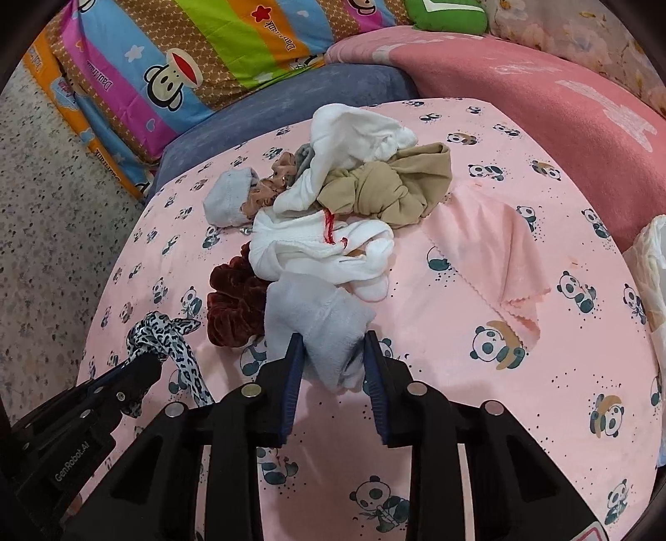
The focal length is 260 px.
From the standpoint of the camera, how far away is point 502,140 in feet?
0.704

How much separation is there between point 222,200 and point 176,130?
0.730 meters

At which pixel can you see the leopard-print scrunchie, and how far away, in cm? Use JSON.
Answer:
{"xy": [162, 333], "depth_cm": 11.9}

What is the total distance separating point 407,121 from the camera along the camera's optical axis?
0.898 feet

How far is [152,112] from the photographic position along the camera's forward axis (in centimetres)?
53.2

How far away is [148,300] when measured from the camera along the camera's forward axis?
9.40 inches

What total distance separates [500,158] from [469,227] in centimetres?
11.4

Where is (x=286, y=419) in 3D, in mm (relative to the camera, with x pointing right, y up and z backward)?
(-15, -43, -71)

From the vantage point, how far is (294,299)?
0.117m

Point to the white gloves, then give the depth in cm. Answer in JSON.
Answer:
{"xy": [316, 246], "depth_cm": 16.6}

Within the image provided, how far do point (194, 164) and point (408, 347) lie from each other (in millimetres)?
551

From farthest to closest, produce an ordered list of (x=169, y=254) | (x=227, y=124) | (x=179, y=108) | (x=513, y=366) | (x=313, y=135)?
(x=179, y=108), (x=227, y=124), (x=169, y=254), (x=313, y=135), (x=513, y=366)

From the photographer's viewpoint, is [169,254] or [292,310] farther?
[169,254]

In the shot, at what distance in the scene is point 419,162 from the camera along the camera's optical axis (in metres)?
0.160

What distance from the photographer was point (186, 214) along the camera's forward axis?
313mm

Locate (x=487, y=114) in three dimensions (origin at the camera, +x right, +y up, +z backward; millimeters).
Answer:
(211, 229, -255)

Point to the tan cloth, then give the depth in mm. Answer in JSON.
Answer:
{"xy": [386, 187], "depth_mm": 165}

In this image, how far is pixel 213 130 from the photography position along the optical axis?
0.525 metres

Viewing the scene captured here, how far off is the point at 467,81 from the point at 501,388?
0.520m

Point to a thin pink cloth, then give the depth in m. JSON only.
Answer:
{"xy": [487, 258], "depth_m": 0.152}

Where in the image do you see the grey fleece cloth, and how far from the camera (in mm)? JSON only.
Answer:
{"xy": [316, 320], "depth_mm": 113}

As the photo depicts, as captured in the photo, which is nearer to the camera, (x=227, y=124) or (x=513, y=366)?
(x=513, y=366)

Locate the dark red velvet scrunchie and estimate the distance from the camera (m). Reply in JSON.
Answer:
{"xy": [237, 303], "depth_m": 0.169}
